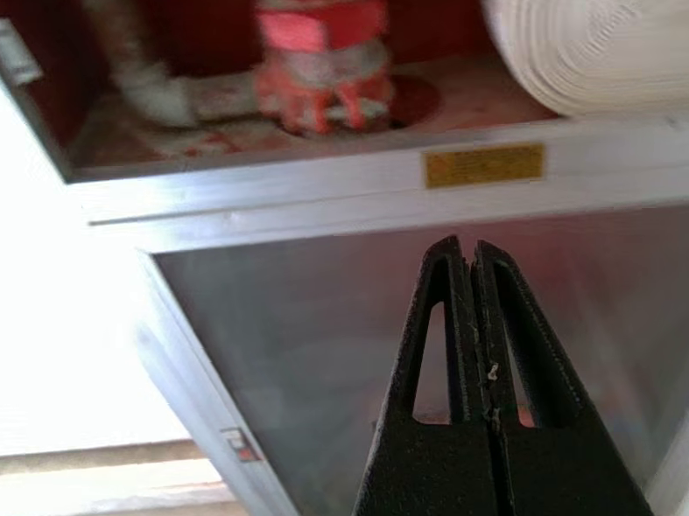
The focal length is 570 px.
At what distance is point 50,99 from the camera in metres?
0.45

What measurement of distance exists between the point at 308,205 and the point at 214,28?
16.7cm

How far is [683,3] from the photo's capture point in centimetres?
36.9

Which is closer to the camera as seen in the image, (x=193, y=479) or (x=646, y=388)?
(x=646, y=388)

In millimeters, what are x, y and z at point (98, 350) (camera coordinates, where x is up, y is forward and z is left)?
(-146, 942, 382)

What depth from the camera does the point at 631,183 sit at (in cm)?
42.2

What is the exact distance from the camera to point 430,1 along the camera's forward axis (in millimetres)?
468

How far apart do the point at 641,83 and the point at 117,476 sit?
1.17 metres

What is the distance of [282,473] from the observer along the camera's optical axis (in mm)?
777

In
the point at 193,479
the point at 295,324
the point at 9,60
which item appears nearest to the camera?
the point at 9,60

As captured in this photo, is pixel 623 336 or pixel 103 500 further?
pixel 103 500

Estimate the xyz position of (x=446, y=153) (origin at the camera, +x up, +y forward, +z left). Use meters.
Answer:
(0.078, 0.415, -0.076)

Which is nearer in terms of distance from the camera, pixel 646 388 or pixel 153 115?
pixel 153 115

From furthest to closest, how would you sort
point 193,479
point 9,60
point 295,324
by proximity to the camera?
1. point 193,479
2. point 295,324
3. point 9,60

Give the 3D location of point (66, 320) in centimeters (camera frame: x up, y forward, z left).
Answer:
(-9.3, 89.1, 40.6)

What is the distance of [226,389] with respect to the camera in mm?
635

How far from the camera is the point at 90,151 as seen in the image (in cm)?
47.4

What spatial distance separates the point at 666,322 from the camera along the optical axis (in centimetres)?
54.9

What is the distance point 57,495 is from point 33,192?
101.7 centimetres

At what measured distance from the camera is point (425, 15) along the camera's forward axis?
47.5 cm

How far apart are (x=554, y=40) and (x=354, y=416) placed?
46.9cm

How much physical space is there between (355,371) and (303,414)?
0.11 metres

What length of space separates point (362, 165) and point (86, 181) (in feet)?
0.67
